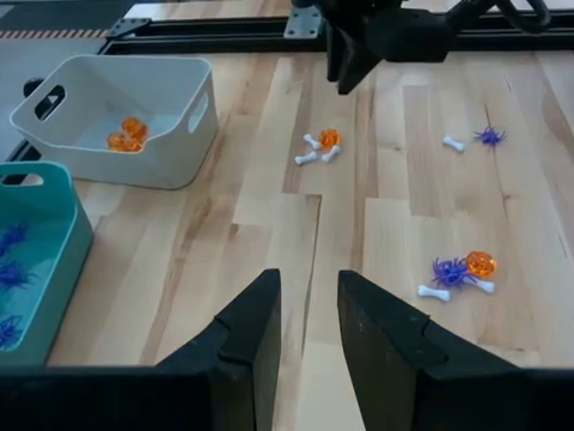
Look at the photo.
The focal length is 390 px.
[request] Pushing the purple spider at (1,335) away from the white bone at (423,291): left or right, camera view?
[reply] left
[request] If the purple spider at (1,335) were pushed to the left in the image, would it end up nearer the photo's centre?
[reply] no
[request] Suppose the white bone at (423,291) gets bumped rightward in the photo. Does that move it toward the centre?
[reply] no
